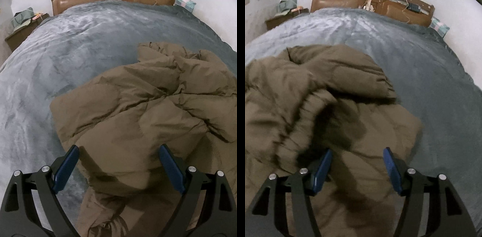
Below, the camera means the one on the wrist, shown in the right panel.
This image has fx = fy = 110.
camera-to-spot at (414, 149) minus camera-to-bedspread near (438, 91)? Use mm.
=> -122 millimeters
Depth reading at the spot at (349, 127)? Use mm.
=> 149 millimeters
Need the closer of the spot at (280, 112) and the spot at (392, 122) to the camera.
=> the spot at (280, 112)
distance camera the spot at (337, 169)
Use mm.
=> 121 millimeters
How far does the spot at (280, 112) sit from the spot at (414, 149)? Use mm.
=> 228 millimeters
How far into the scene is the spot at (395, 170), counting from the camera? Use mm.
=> 80 millimeters
